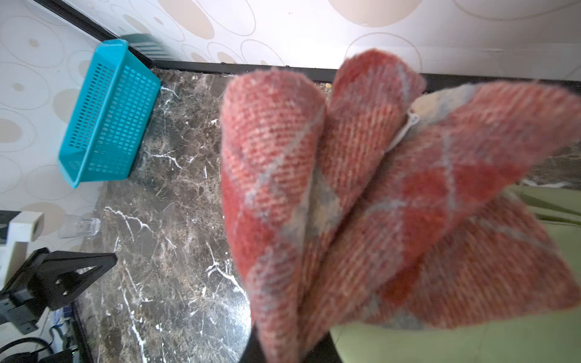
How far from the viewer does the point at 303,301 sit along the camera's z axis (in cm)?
6.0

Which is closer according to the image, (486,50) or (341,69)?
(341,69)

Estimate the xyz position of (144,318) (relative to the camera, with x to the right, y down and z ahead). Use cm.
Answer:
(-30.3, 26.8, 42.1)

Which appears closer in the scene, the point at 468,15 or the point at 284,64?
the point at 468,15

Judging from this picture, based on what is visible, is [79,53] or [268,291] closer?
[268,291]

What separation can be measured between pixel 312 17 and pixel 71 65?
28.61 inches

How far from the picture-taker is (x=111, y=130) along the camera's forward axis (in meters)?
0.491

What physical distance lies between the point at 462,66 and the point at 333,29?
0.506ft

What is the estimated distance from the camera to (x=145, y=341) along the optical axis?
405 mm

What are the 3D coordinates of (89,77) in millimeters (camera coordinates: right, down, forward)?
(-590, -282, 596)

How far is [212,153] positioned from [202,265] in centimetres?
19.6

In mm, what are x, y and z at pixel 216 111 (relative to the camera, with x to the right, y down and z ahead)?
(-152, -133, 421)

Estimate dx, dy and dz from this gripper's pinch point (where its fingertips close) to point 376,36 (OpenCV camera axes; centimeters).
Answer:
(10.3, -21.2, 14.8)

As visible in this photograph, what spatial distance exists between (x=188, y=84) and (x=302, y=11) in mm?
357

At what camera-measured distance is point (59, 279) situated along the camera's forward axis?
11.58 inches

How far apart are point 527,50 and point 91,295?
37.45 inches

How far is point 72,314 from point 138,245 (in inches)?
14.56

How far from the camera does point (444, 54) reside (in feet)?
0.740

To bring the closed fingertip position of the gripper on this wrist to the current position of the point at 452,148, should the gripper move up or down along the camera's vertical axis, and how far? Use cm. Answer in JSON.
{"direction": "up", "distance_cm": 5.9}

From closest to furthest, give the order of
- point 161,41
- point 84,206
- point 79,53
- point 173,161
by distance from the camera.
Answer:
point 173,161 → point 161,41 → point 79,53 → point 84,206

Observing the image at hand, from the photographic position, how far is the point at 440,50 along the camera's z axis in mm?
224

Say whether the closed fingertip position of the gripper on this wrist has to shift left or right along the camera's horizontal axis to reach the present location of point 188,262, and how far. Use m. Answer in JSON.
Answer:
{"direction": "left", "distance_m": 0.192}

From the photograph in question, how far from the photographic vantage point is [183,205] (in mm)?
421

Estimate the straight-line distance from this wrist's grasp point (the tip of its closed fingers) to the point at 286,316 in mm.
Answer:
45

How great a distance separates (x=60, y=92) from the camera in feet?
1.874

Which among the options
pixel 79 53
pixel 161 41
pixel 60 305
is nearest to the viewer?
pixel 60 305

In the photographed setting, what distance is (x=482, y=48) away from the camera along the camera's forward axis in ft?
0.664
